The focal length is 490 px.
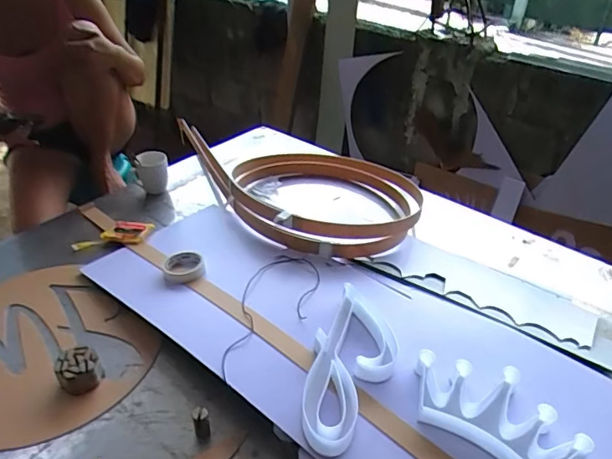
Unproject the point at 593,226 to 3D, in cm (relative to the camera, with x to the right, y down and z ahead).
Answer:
(106.7, -1.0, 178.9)

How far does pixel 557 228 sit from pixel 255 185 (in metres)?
1.219

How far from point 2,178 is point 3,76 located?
4.671 feet

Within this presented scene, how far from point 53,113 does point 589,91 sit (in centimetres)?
170.7

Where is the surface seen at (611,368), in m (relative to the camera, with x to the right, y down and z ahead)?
(0.578, 0.262, 0.903)

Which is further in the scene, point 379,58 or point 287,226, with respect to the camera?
point 379,58

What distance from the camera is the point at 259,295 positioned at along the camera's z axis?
3.437 feet

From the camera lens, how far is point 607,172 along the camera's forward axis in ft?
5.620

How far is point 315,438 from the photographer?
0.723m

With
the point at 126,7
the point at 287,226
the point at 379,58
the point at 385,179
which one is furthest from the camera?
the point at 126,7

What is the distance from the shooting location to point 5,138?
1.190 meters

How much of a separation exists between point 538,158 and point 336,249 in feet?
3.781

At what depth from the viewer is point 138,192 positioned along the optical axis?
1359mm

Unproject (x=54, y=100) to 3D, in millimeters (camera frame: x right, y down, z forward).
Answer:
(-637, -326, 1264)

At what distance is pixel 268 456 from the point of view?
0.784 m

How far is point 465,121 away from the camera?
1.975 m

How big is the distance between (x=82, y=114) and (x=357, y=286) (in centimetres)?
85.2

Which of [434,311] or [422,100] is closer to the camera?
[434,311]

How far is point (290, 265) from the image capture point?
110.0 cm

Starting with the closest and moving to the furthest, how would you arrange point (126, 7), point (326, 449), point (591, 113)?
1. point (326, 449)
2. point (591, 113)
3. point (126, 7)

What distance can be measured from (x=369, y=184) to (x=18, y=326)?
950mm

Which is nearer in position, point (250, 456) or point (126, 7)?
point (250, 456)

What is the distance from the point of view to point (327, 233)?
1078 mm
